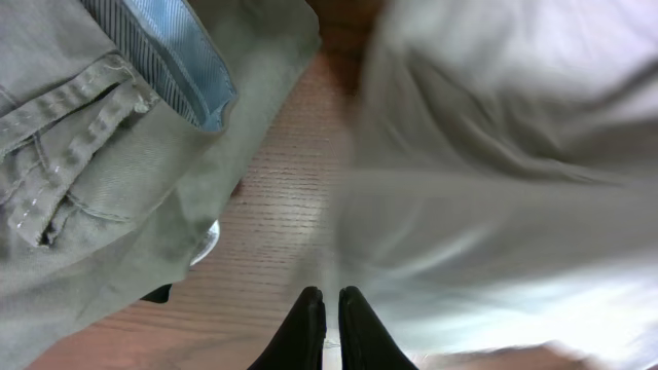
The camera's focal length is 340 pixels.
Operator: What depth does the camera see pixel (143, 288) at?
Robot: Roughly 164 millimetres from the viewpoint.
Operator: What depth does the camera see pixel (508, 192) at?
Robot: Roughly 207 millimetres from the viewpoint.
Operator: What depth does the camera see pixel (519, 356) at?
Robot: Roughly 247 millimetres from the viewpoint.
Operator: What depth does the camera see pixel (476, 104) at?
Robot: Roughly 195 millimetres from the viewpoint.
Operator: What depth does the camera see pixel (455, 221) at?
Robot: Roughly 214 millimetres from the viewpoint.
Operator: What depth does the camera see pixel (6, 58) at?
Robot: Roughly 97 millimetres from the viewpoint.
